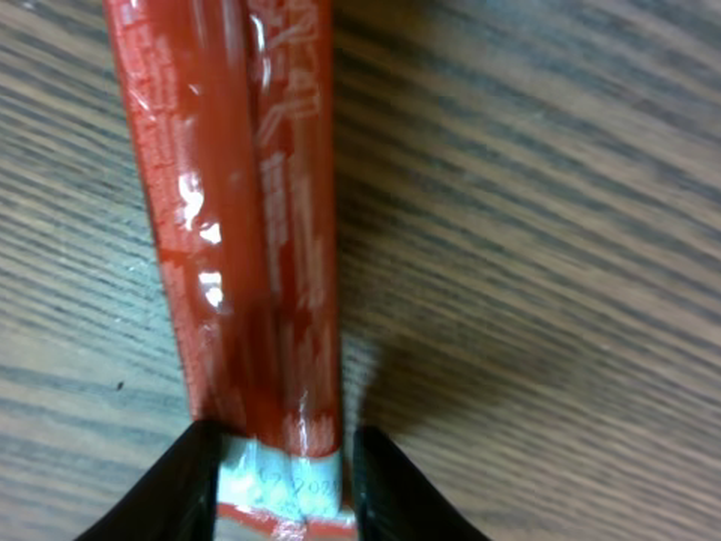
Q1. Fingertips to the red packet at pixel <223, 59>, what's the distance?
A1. Something like 70 millimeters.

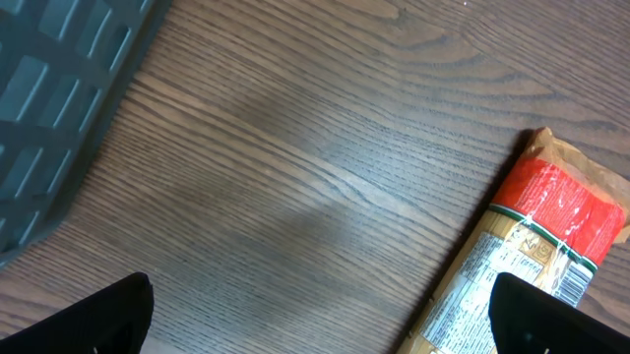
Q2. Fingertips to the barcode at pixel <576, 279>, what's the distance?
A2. Something like 208 millimeters.

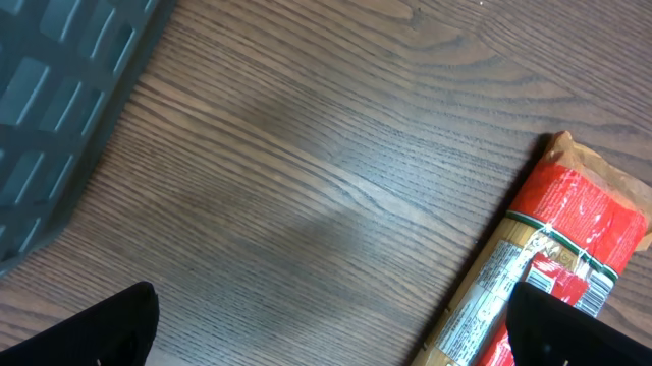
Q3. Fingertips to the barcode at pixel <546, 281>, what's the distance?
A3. Something like 173 millimeters.

